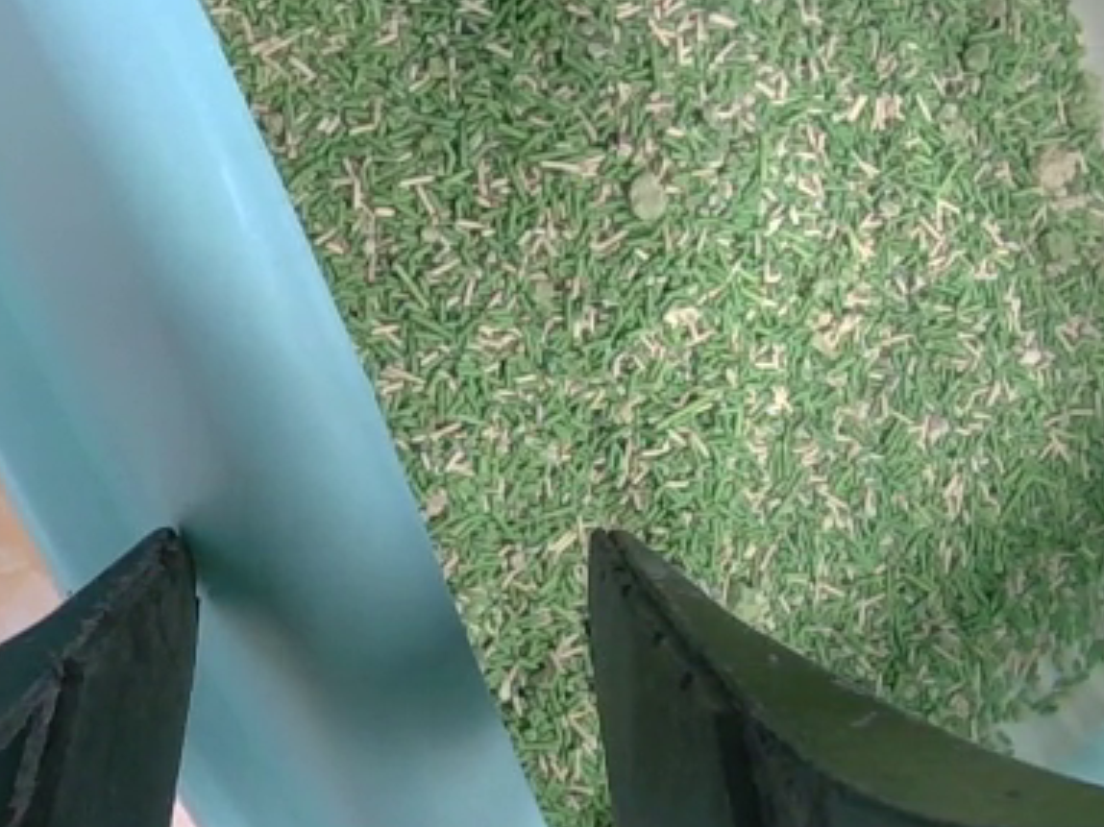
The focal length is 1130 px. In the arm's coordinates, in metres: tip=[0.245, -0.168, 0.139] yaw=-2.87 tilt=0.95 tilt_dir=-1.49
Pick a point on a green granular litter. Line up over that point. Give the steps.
Green granular litter: at (652, 47)
Going straight down, the gripper lands at: (396, 561)
Offset right in the image ≈ 0.087 m
Offset up in the image ≈ 0.114 m
Image right, in the arm's axes = (cos(yaw), sin(yaw)) = (cos(-2.87), sin(-2.87)) = (-0.963, -0.268)
Image up, in the arm's axes = (-sin(yaw), cos(yaw)) = (0.268, -0.963)
Move = offset right * image right + offset up * image up = 0.087 * (-0.963, -0.268) + 0.114 * (0.268, -0.963) = (-0.053, -0.133) m
New position = tip + move = (0.245, -0.168) + (-0.053, -0.133) = (0.192, -0.301) m
Length of the move = sqrt((-0.053)^2 + (-0.133)^2) = 0.143 m
Lined up before the move (within 0.02 m)? 0.143 >= 0.02, so no
